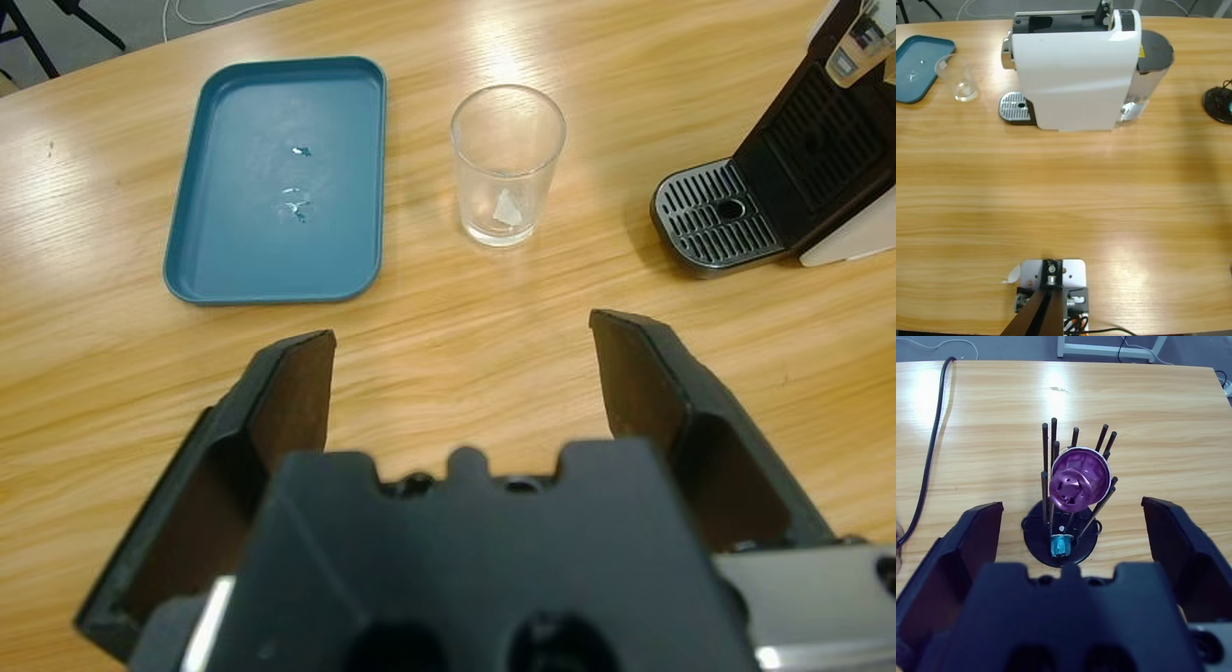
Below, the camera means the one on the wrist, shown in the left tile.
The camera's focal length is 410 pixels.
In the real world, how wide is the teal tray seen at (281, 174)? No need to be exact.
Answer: That'd be about 0.17 m.
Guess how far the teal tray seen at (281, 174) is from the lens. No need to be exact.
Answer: Its depth is about 0.35 m.
